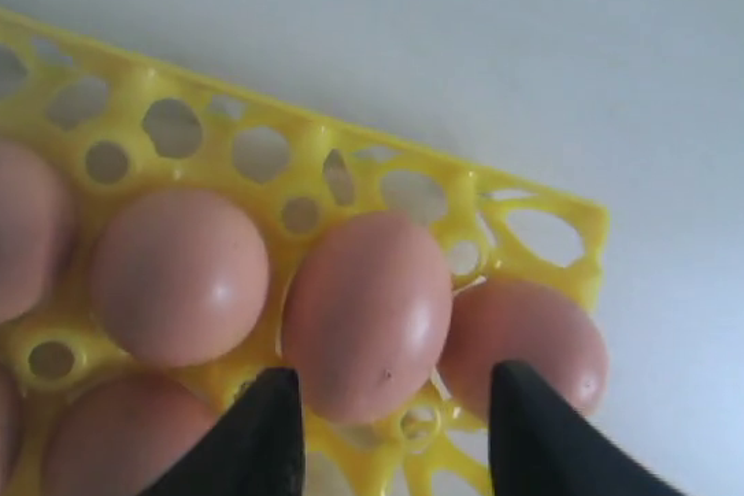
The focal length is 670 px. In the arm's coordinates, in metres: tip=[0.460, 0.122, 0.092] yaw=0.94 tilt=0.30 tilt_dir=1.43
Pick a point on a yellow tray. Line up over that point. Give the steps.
Yellow tray: pixel (130, 124)
Where the gripper would land: (351, 346)
Offset right in the picture: about -0.046 m
Offset up in the picture: about 0.046 m
Picture right, in the arm's axes = (cos(yaw), sin(yaw)) = (cos(0.94), sin(0.94)) = (0.590, 0.808)
Picture up, in the arm's axes = (-sin(yaw), cos(yaw)) = (-0.808, 0.590)
Move = offset right * picture right + offset up * picture up = -0.046 * (0.590, 0.808) + 0.046 * (-0.808, 0.590) = (-0.064, -0.010) m
New position = tip + move = (0.460, 0.122) + (-0.064, -0.010) = (0.396, 0.112) m
Length of the move = sqrt((-0.064)^2 + (-0.010)^2) = 0.065 m
Lined up to begin with (within 0.02 m)? 0.065 >= 0.02, so no
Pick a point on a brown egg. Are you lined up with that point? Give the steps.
Brown egg: pixel (367, 308)
Where the gripper would land: (351, 346)
Offset right in the picture: about 0.004 m
Offset up in the picture: about 0.009 m
Picture right, in the arm's axes = (cos(yaw), sin(yaw)) = (cos(0.94), sin(0.94)) = (0.590, 0.808)
Picture up, in the arm's axes = (-sin(yaw), cos(yaw)) = (-0.808, 0.590)
Move = offset right * picture right + offset up * picture up = 0.004 * (0.590, 0.808) + 0.009 * (-0.808, 0.590) = (-0.005, 0.009) m
New position = tip + move = (0.460, 0.122) + (-0.005, 0.009) = (0.455, 0.131) m
Length of the move = sqrt((-0.005)^2 + 0.009^2) = 0.010 m
Lined up (within 0.02 m)? 0.010 < 0.02, so yes
